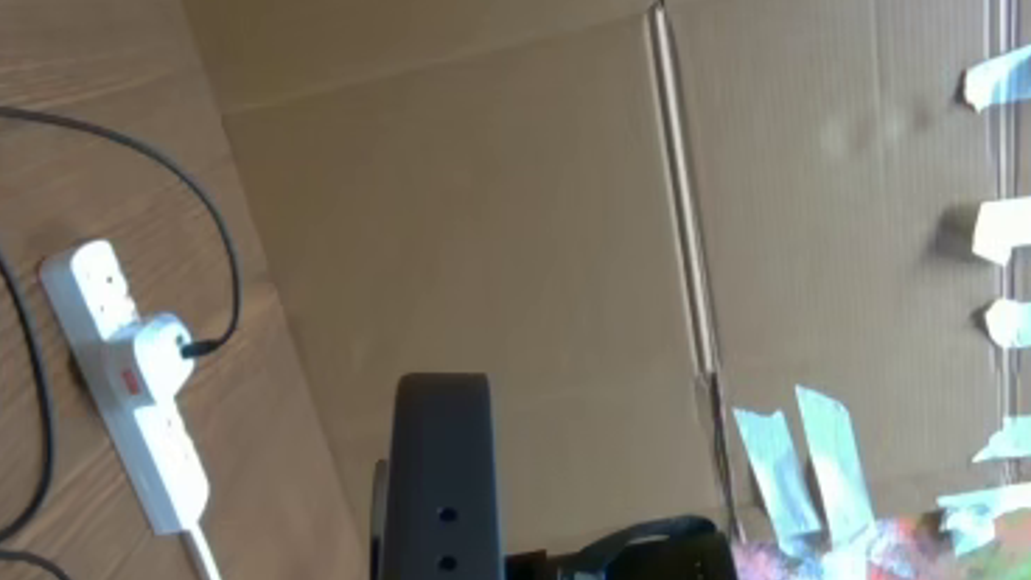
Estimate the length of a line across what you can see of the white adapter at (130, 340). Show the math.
Real size ~ 20.1 cm
Edges: (87, 245), (204, 503)
Apparent size = sqrt((204 - 87)**2 + (503 - 245)**2) = 283 px
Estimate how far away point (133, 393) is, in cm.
58.3
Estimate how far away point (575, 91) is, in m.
0.878
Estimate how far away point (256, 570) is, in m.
0.795
